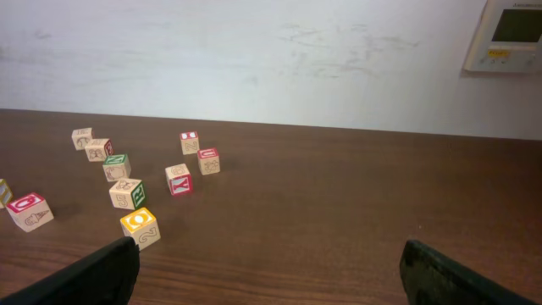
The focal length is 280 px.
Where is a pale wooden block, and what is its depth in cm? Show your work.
Position in the image: (138, 223)
Edge pixels: (133, 212), (149, 245)
Size in the image = √((149 - 133)² + (245 - 212)²) = 37 px
True size ≈ 4.3 cm
Distance from the camera = focal length × true size / size in the image = 280 × 4.3 / 37 = 32.5 cm
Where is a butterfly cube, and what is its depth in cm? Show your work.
Position in the image: (178, 174)
Edge pixels: (176, 165), (182, 193)
Size in the image = √((182 - 176)² + (193 - 165)²) = 29 px
True size ≈ 4.2 cm
Distance from the camera = focal length × true size / size in the image = 280 × 4.2 / 29 = 40.6 cm
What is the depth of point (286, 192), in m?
0.41
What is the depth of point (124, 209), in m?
0.37
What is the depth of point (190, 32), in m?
0.55
